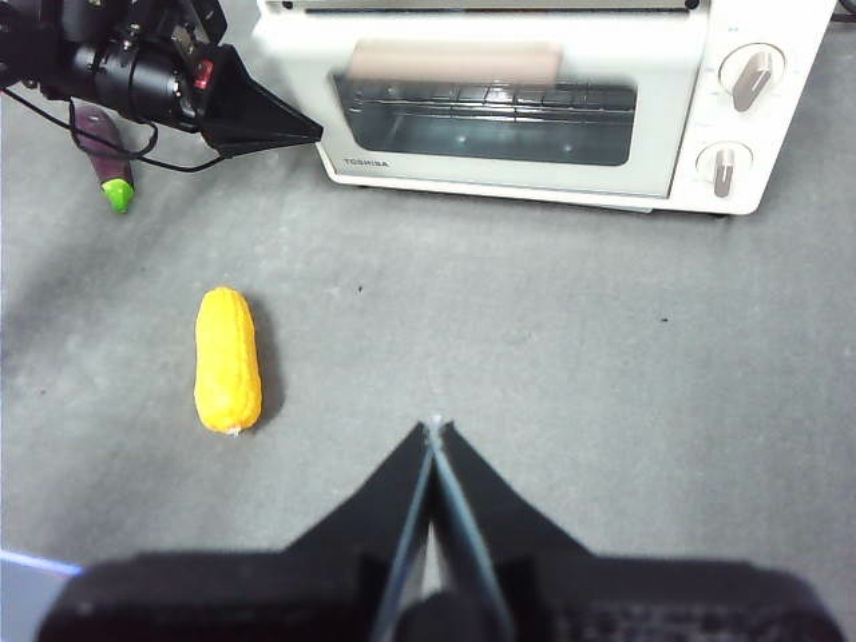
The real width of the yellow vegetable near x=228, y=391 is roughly 1.7 inches.
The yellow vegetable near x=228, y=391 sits 16.9 inches from the camera.
